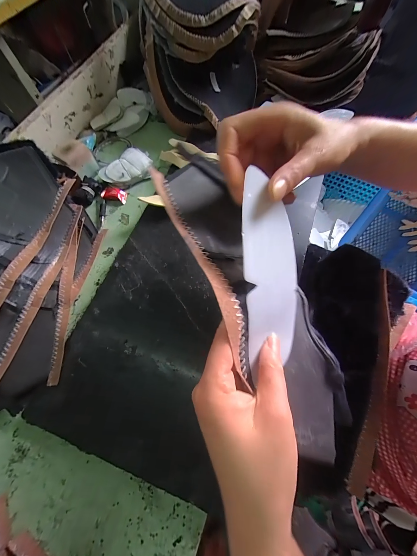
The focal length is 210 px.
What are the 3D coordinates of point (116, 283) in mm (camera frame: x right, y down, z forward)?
(-148, 9, 338)

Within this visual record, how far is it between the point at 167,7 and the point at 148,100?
6.18 inches

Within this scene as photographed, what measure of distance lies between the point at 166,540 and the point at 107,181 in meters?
0.552

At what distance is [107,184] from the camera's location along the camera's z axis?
428mm

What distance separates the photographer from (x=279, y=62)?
18.58 inches

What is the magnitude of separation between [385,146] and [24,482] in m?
0.573

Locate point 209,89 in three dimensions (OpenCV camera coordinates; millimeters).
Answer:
(1, -425, 477)

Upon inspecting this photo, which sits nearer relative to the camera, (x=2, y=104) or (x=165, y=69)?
(x=165, y=69)

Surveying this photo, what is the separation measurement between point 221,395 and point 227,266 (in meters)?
0.091

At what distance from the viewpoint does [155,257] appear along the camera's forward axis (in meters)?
0.355

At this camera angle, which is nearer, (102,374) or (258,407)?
(258,407)

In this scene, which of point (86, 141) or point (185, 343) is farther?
point (86, 141)

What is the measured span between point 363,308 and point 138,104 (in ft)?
2.029

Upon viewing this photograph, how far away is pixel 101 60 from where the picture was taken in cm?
47.0

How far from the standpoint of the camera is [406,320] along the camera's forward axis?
0.330 metres

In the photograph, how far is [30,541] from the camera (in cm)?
24.4

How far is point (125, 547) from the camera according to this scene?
24.3 centimetres

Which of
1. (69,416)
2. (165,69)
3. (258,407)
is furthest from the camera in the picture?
(165,69)

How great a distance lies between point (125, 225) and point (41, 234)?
5.58 inches

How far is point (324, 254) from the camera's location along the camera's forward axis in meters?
0.387

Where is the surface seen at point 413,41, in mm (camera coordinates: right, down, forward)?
(666, -770, 686)

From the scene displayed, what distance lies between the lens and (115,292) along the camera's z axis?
33.3 centimetres

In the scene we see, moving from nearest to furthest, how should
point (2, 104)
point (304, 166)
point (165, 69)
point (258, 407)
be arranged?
1. point (258, 407)
2. point (304, 166)
3. point (165, 69)
4. point (2, 104)
